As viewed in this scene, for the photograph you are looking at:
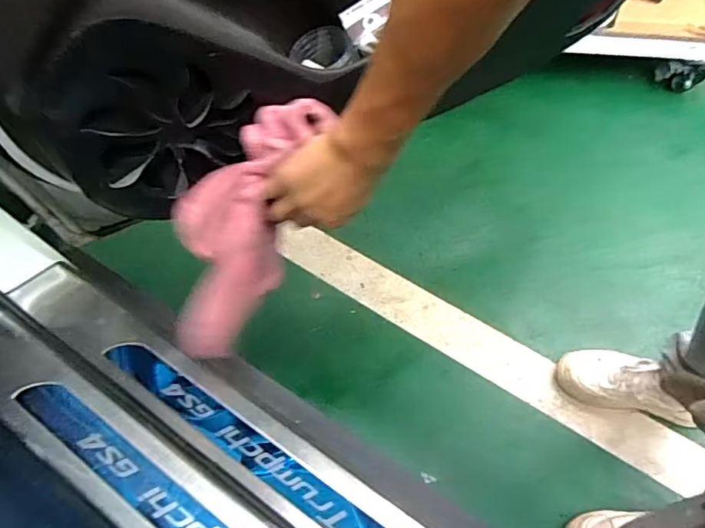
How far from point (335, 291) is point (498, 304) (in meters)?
0.333

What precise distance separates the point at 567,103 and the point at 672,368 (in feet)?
2.582

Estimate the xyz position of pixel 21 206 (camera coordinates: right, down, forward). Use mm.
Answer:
(-429, -76, 692)

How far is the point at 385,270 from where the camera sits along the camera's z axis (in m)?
1.109

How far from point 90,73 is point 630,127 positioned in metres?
1.326

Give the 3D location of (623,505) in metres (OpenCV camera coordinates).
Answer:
(0.447, 0.398, 0.859)

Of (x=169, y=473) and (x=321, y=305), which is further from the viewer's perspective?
(x=321, y=305)

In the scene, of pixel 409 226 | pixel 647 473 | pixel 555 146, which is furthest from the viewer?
pixel 555 146

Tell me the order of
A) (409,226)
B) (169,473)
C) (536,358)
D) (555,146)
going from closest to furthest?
(169,473) → (536,358) → (409,226) → (555,146)

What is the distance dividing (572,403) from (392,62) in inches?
31.91

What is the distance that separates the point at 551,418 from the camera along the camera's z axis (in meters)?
0.938

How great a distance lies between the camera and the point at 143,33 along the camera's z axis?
0.393 m

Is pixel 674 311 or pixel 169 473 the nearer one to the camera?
pixel 169 473

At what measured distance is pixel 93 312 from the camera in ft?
1.950

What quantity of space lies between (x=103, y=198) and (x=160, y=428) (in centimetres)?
22.3

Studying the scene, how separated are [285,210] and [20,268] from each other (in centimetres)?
32.9

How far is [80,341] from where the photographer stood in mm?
566

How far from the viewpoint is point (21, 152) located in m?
0.504

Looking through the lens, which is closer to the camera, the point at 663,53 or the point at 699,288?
the point at 699,288

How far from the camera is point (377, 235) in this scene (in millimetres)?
1145

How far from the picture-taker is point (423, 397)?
956mm

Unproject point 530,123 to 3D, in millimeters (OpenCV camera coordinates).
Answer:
(459, -361, 1331)

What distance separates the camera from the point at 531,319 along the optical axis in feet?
3.433
